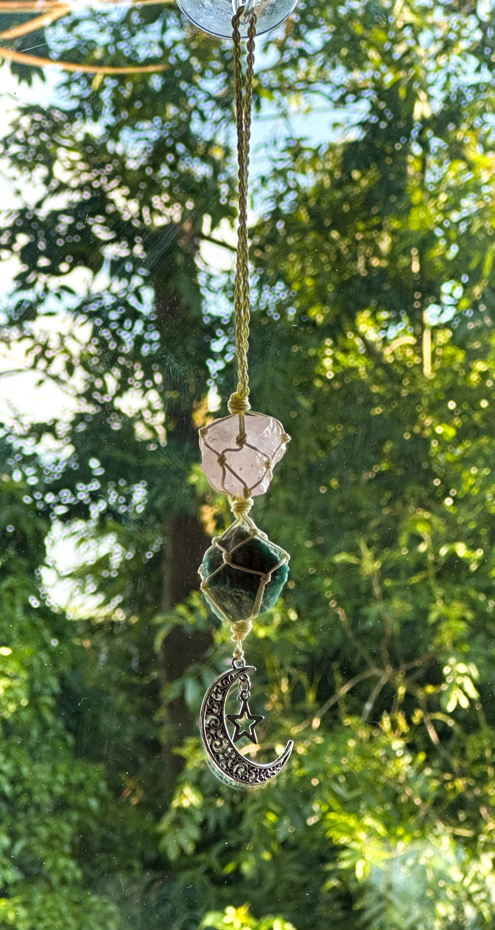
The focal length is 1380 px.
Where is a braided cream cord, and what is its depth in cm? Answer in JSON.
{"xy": [242, 272], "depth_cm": 43.8}
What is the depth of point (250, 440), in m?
0.45
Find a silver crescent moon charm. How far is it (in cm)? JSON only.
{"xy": [223, 742], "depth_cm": 45.1}
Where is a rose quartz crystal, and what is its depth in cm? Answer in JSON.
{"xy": [244, 455], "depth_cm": 45.0}
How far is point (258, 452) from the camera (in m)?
0.45
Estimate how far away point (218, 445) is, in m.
0.45
